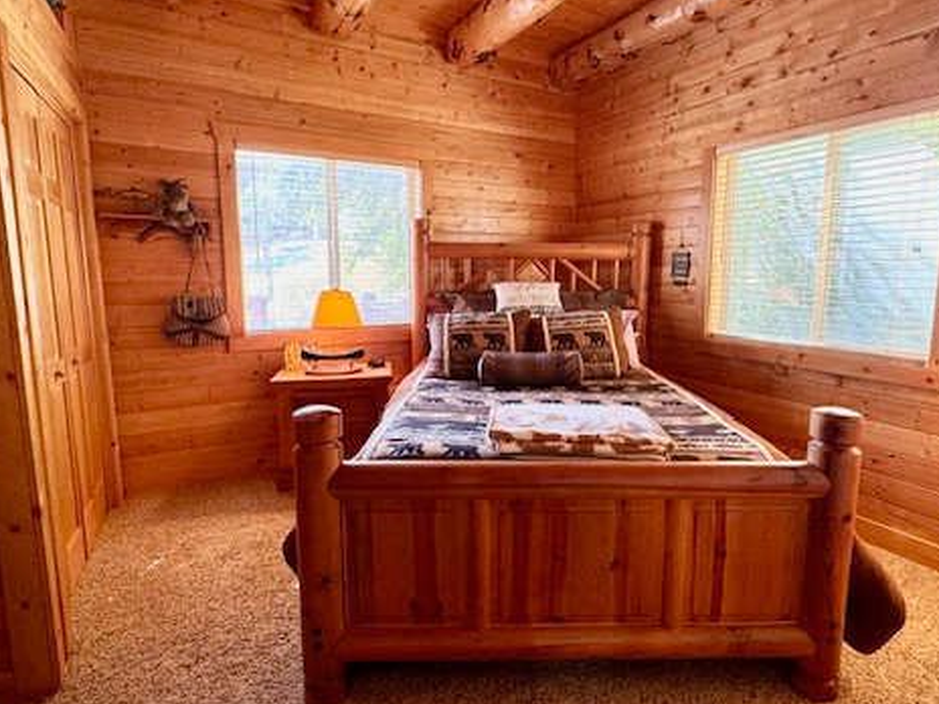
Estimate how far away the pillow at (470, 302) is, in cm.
330.9
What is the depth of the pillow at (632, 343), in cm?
309.4
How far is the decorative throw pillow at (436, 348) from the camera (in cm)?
305.5
